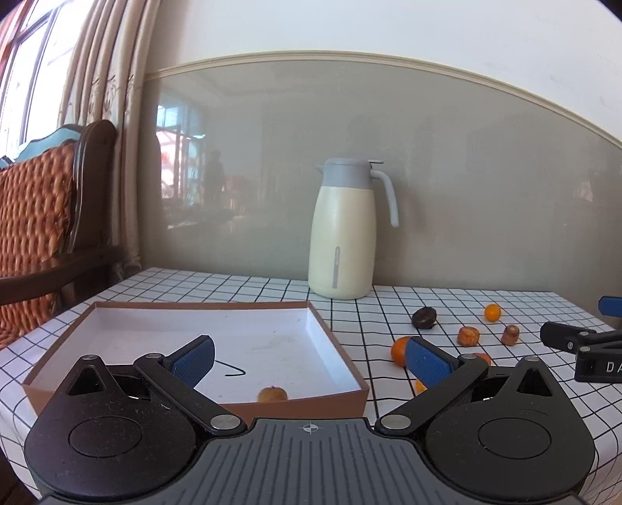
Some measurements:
Now find how far pixel (458, 394) is from pixel (268, 117). [m] No need to be exact. Digits only. 0.69
Depth to pixel (458, 394), please. [m] No need to be exact. Digits only. 0.07
What's the depth to pixel (268, 117) in m? No need to be exact. Digits only. 0.62
Could you estimate how far pixel (420, 91) is from the camera in m? No need to be exact. Digits only. 0.57
For this image, determine the depth of pixel (435, 98). [m] No need to be exact. Digits only. 0.57
